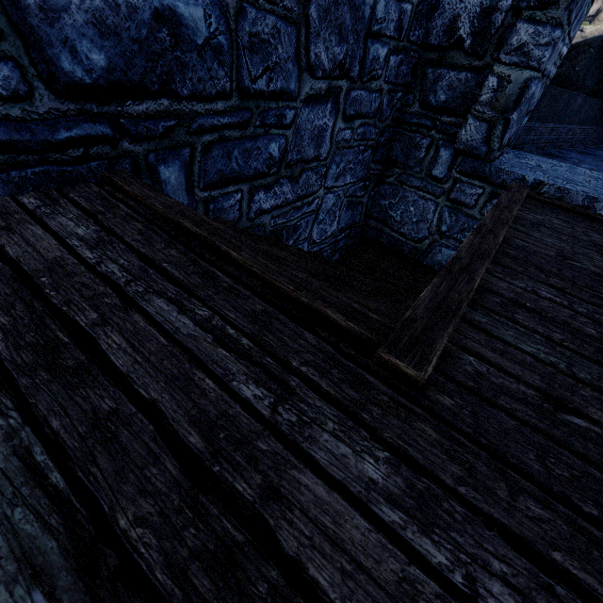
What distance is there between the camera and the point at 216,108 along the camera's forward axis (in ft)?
7.54

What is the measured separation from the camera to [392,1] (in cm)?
331

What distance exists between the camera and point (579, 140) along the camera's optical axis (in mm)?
7891

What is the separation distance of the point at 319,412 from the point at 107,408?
22.4 inches

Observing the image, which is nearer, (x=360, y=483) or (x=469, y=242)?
(x=360, y=483)

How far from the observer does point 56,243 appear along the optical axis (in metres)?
1.25

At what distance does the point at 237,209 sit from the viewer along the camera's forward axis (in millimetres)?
3020

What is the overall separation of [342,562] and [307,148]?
142 inches

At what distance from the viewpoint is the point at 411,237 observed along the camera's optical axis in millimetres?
5434

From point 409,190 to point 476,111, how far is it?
139cm

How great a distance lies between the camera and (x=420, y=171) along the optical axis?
487 cm

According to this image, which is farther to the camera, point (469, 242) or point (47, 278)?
point (469, 242)

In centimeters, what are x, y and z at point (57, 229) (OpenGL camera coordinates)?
(-107, 32, -133)

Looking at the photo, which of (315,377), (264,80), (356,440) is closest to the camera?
(356,440)

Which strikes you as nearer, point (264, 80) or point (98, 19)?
point (98, 19)

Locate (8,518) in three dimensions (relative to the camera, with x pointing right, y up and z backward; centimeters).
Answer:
(-58, -43, -59)

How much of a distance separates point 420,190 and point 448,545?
519cm

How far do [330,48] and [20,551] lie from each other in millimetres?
3843

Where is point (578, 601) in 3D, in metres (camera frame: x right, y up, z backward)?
(0.59, -0.64, -0.65)

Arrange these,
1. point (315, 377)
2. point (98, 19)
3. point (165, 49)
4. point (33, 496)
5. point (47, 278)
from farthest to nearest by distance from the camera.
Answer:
point (165, 49)
point (98, 19)
point (47, 278)
point (315, 377)
point (33, 496)

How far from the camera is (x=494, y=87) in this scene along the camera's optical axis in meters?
3.71

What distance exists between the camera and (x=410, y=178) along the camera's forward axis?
500 centimetres

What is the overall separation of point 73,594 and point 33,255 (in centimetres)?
114
